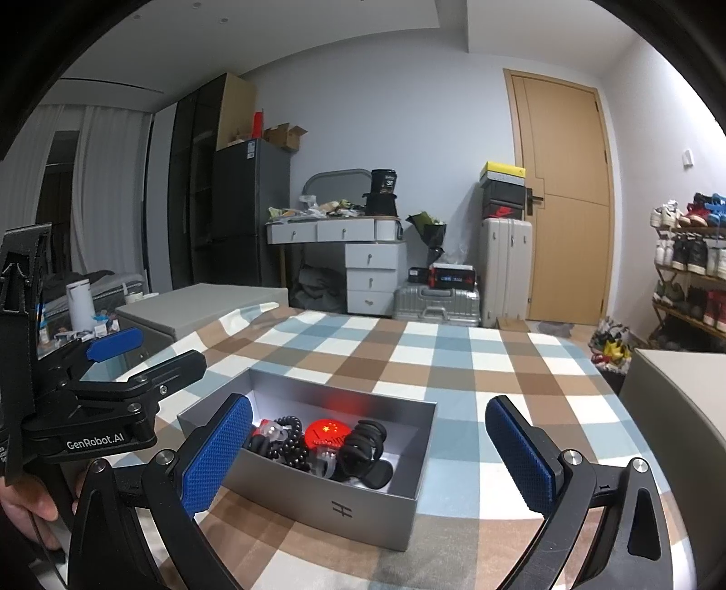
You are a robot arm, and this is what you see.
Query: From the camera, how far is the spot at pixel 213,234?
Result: 2.01 metres.
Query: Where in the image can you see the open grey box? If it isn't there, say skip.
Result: 340,508
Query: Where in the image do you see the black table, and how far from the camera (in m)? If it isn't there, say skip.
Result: skip
